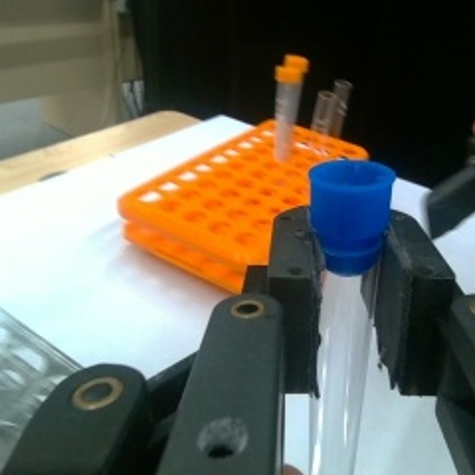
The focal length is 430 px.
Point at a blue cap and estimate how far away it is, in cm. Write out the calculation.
Pixel: (353, 240)
Edge pixels: (309, 217), (388, 217)
Apparent span = 388 - 309 = 79 px
Real span: about 1.7 cm
Depth = focal length * real span / apparent span = 430 * 1.7 / 79 = 9.3 cm
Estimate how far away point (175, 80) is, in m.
1.44
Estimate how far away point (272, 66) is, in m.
1.27
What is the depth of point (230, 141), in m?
0.43
